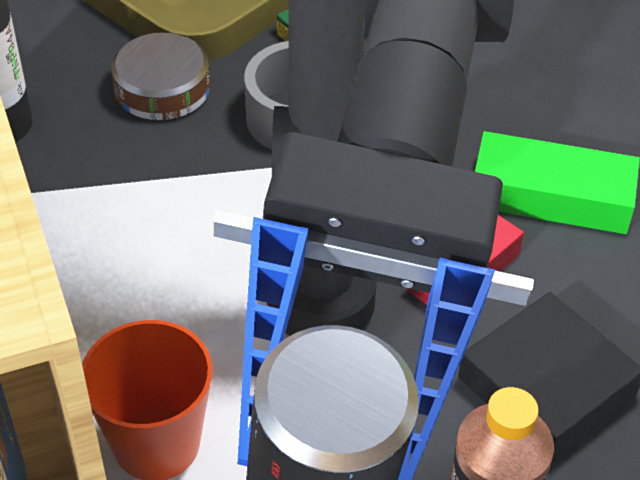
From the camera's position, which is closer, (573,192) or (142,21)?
(573,192)

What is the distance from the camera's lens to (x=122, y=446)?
0.855 m

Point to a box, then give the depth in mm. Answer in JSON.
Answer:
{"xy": [554, 368], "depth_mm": 926}

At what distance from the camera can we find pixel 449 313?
1.651ft

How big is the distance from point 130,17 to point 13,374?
40.0cm

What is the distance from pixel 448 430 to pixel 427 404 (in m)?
0.448

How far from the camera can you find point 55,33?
3.972 feet

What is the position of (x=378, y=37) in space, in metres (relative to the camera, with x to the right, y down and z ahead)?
(0.026, -0.090, 0.578)

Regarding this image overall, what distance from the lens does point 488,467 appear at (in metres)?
0.799

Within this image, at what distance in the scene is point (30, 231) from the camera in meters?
0.663

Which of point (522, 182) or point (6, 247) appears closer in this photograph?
point (6, 247)

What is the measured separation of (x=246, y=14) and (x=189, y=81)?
0.346 feet

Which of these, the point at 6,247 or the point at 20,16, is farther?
the point at 20,16

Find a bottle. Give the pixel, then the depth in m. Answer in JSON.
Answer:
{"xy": [503, 440], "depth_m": 0.792}

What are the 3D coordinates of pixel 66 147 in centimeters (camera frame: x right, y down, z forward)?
(-21.7, -7.9, 111.2)

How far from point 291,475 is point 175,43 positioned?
2.585ft

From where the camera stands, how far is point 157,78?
111.9cm

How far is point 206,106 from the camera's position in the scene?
3.765 ft

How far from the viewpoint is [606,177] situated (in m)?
1.051
